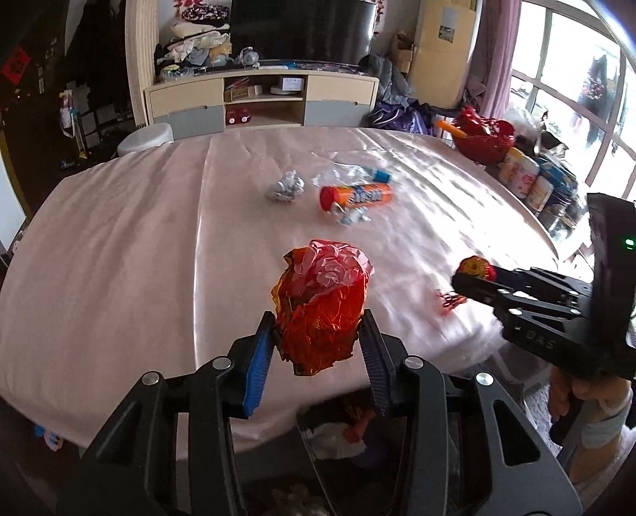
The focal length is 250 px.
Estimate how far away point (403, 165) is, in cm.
43.0
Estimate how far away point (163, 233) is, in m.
0.242
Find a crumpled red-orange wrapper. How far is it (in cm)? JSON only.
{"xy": [322, 305], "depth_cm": 10.6}
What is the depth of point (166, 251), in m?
0.226
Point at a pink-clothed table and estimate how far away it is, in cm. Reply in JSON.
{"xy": [119, 258], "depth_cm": 21.0}
